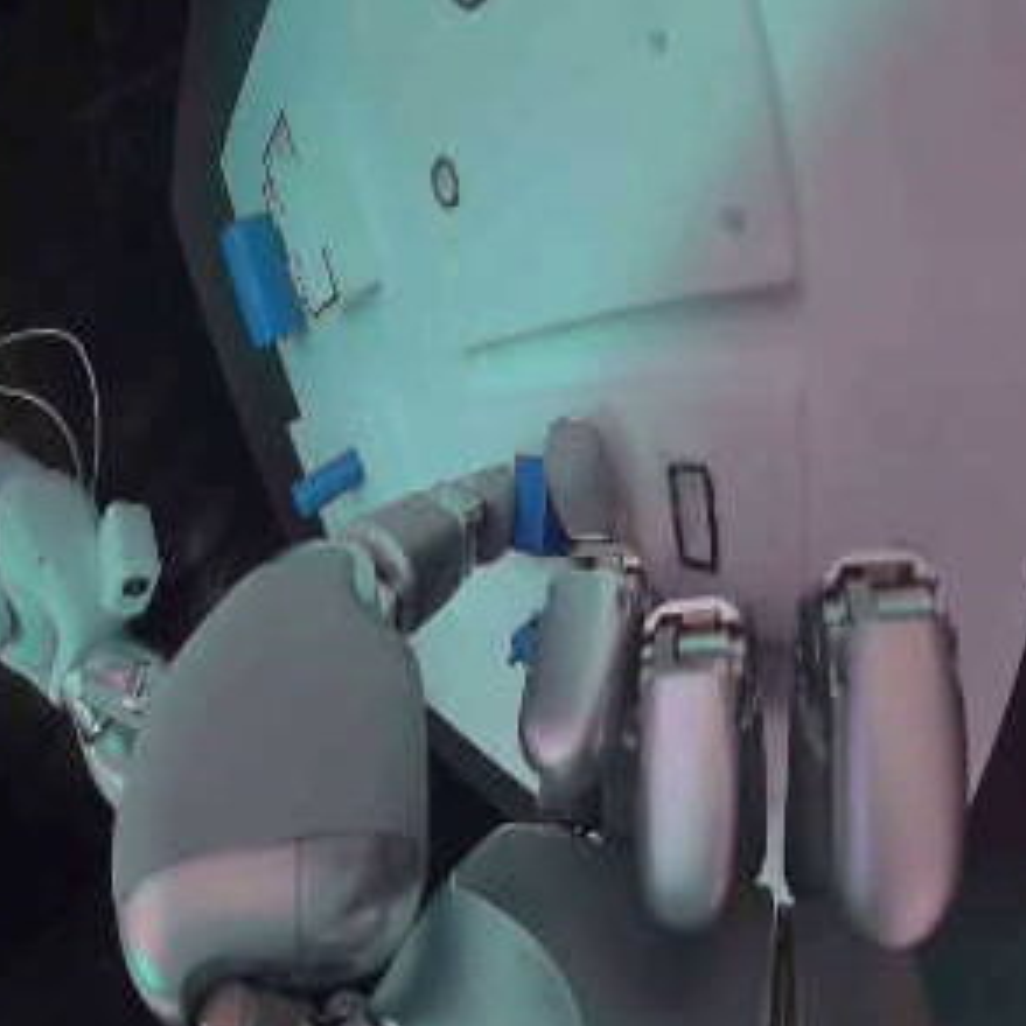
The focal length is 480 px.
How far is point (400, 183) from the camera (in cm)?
13.2
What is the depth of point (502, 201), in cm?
10.8
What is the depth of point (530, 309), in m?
0.118
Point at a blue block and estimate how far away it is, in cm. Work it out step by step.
Location: (253, 257)
Edges: (242, 219), (282, 338)
Apparent size = √((282 − 242)² + (338 − 219)²) = 126 px
Physical size ≈ 5.9 cm
Distance = focal length × physical size / apparent size = 480 × 5.9 / 126 = 22.5 cm
